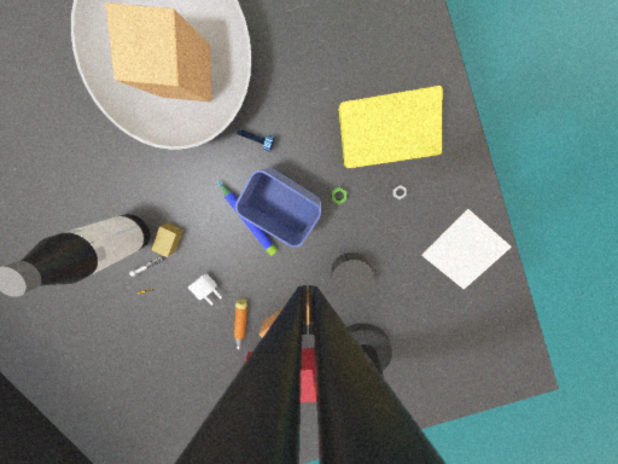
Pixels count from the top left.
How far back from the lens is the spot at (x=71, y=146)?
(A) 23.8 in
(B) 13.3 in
(B)
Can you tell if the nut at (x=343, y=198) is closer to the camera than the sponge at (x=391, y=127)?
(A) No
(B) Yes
(A)
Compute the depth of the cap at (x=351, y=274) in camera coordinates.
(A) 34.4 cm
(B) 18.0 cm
(A)
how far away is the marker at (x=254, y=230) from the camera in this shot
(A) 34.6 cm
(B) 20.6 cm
(A)
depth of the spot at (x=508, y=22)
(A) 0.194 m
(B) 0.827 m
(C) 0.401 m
(B)
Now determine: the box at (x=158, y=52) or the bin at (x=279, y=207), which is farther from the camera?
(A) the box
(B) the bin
(B)
